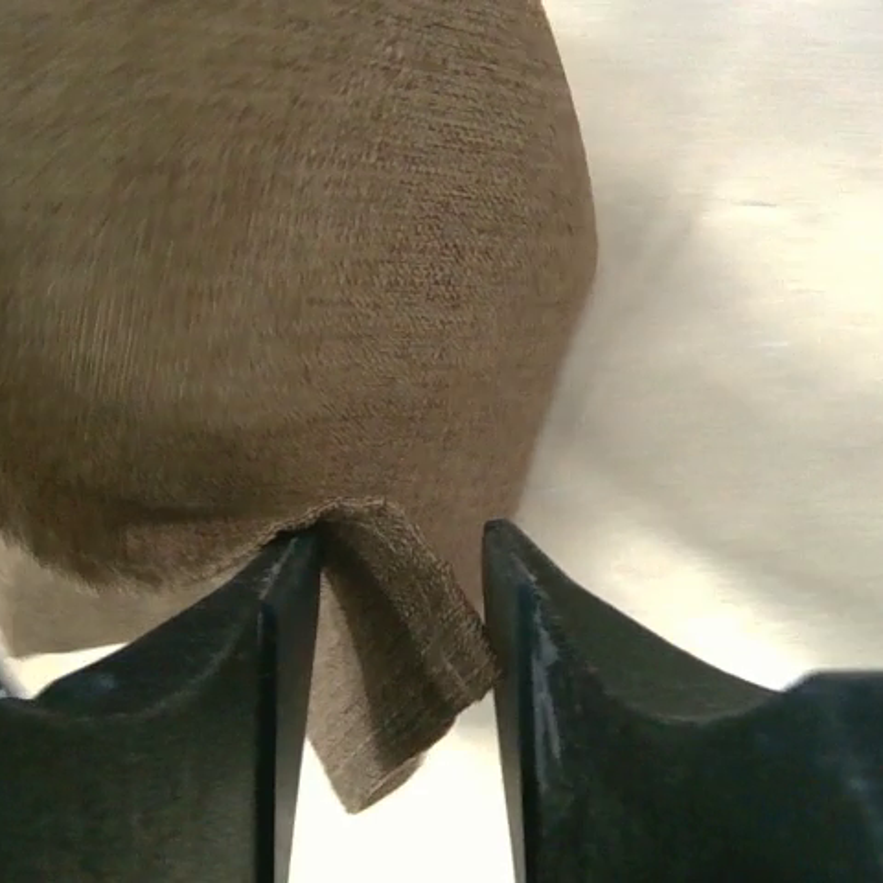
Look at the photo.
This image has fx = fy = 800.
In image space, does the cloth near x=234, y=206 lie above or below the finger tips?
above

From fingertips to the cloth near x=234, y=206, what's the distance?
7 cm

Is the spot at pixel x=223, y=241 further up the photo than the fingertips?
yes

